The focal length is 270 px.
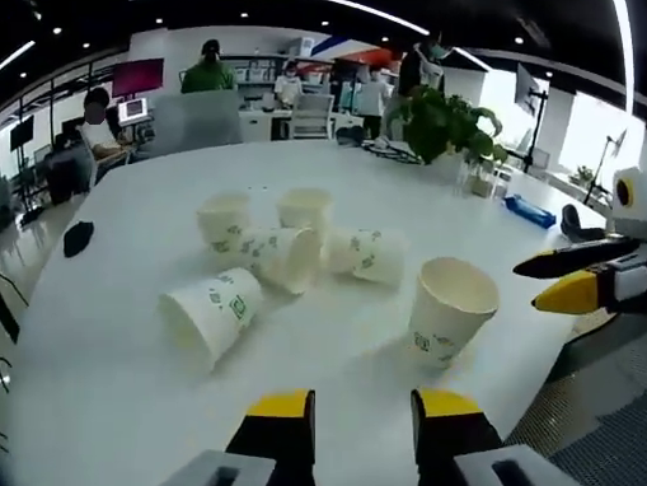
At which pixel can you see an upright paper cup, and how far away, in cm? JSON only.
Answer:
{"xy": [450, 309], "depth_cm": 16.6}

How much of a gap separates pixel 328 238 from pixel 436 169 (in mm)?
642

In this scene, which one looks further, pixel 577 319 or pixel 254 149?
pixel 254 149

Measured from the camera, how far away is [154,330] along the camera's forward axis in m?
0.237

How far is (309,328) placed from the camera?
0.261 meters

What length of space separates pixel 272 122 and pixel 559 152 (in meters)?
4.936

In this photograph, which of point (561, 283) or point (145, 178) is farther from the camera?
point (145, 178)

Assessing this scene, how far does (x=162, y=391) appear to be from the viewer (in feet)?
0.593

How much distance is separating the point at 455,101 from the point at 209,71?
1.962m

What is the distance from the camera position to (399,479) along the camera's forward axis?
5.19 inches

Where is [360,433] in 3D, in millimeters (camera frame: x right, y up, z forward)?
(24, -146, 168)

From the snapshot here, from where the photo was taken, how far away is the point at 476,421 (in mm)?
60

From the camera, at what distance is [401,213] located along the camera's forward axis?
1.727 ft

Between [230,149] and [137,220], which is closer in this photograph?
[137,220]

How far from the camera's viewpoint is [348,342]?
24.8cm

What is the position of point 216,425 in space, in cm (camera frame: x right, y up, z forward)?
(-9.1, -14.0, 16.5)

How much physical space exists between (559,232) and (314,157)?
82.6 cm

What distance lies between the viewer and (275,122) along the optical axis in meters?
2.890
